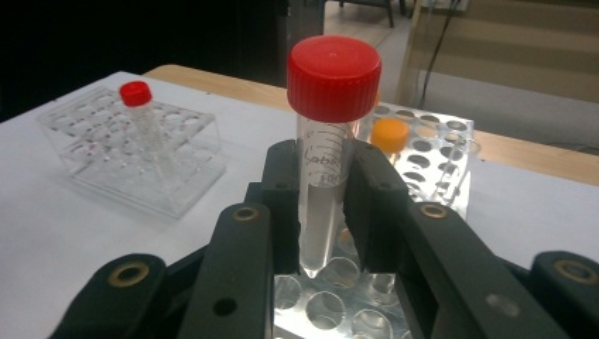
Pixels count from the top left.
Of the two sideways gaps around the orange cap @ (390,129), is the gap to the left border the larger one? yes
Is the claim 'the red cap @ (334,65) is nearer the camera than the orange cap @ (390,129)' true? yes
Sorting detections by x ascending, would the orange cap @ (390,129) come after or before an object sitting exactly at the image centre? after
